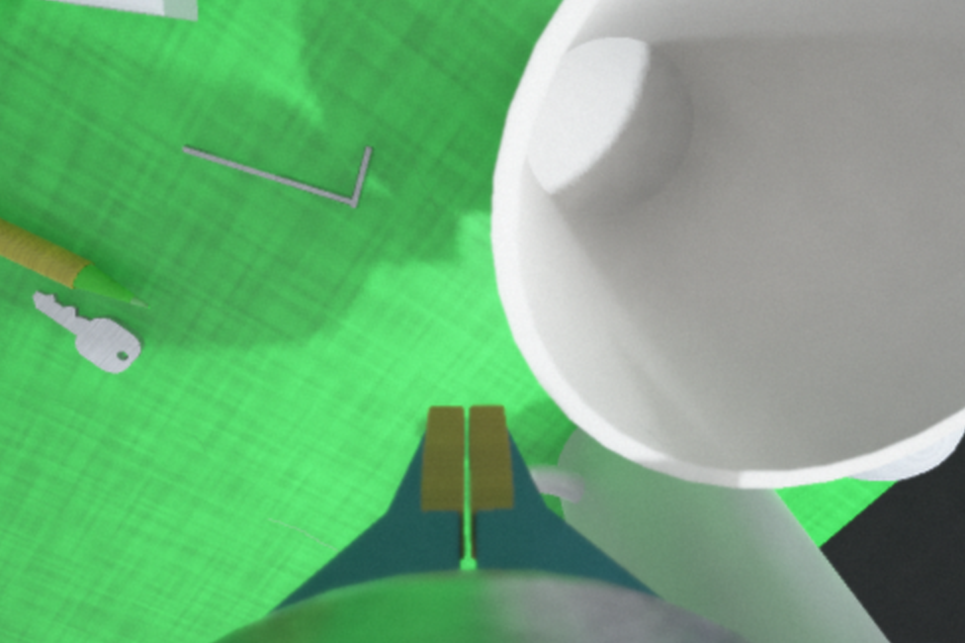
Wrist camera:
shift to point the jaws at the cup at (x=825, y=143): right by 8.2 centimetres, up by 5.1 centimetres
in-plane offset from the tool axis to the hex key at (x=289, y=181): left by 5.7 centimetres, up by 3.1 centimetres
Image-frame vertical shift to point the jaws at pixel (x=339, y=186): up
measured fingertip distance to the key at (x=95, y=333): 15.7 centimetres
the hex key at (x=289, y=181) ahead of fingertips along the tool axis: 8.5 centimetres
